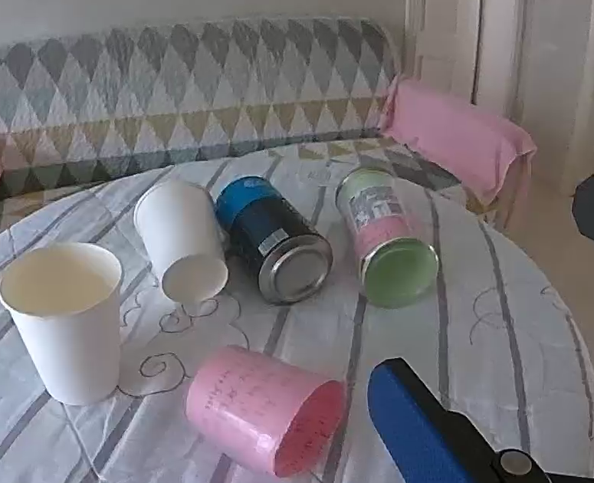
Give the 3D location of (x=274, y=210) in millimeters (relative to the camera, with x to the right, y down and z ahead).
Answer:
(-18, -25, 375)

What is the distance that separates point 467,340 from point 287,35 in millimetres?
1410

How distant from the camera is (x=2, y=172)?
1156 mm

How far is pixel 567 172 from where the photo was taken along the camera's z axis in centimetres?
238.3

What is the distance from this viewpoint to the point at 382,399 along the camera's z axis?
0.109m

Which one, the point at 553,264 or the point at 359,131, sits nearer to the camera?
the point at 359,131

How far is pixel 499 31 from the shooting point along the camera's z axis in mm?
2361

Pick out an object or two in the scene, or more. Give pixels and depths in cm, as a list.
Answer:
- pink-and-green can [385,236]: 35.3 cm
- round table [528,336]: 34.7 cm
- patterned sofa [167,98]: 134.0 cm
- blue-topped can [270,244]: 34.8 cm
- wide white cup [66,320]: 21.5 cm
- pink cup [267,408]: 21.8 cm

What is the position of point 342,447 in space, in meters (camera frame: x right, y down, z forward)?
(0.032, 0.119, 0.259)

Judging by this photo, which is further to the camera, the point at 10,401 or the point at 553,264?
the point at 553,264

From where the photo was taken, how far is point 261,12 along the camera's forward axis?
1.558 m

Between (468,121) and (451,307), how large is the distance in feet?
3.930

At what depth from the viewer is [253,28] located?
147.5 centimetres

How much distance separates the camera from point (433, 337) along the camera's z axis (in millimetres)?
346

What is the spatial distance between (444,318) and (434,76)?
2.723 m

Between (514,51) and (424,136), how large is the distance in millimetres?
1314

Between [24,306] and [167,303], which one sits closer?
[24,306]

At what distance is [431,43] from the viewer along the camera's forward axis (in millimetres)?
2656
